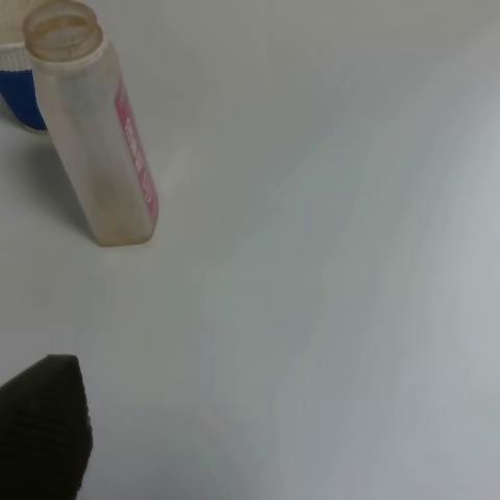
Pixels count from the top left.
What about the bottle, within 37 cm of the jaw tips?
=> Yes.
What about the blue cup, within 100 cm of the jaw tips?
=> Yes.
